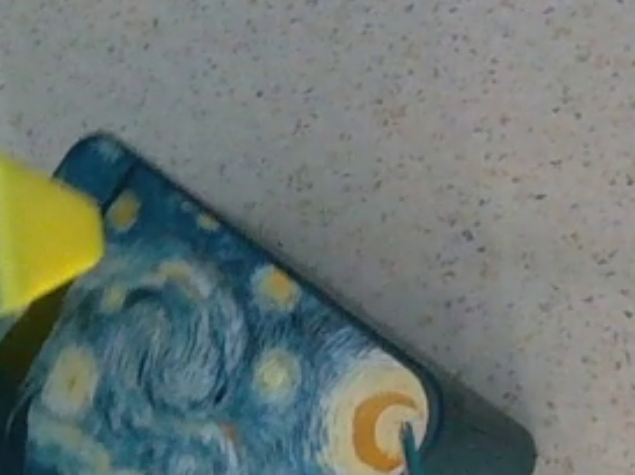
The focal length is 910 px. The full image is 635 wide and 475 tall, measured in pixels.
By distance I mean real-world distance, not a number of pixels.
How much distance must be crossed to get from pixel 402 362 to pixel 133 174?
0.119 m

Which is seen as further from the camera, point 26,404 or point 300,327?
point 26,404

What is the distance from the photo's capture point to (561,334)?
0.929 ft

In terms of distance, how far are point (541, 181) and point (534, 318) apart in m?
0.048

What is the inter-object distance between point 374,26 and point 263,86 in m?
0.054

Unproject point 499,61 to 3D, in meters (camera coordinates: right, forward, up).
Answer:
(0.066, 0.332, 0.064)

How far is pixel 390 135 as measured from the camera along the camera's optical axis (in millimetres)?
347

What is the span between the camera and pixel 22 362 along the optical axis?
0.299 metres

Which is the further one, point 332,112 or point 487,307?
point 332,112

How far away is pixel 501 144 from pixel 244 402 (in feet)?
0.445

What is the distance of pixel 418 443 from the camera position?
215 millimetres

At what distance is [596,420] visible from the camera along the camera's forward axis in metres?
0.267

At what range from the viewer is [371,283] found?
32.9cm

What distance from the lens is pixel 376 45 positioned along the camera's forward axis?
366 millimetres

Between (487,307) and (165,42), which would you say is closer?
(487,307)

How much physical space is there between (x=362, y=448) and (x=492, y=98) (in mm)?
156

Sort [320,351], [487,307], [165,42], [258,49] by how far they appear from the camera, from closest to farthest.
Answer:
[320,351] < [487,307] < [258,49] < [165,42]

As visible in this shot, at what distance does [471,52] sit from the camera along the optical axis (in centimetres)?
34.0

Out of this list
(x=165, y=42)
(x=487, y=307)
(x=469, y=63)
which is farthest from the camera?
(x=165, y=42)

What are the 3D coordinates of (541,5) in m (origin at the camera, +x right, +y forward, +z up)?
(0.081, 0.330, 0.084)

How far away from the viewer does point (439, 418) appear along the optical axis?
217 mm

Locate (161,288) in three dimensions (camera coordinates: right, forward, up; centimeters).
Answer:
(-4.5, 27.7, -1.6)

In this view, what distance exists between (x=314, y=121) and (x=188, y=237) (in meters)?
0.110
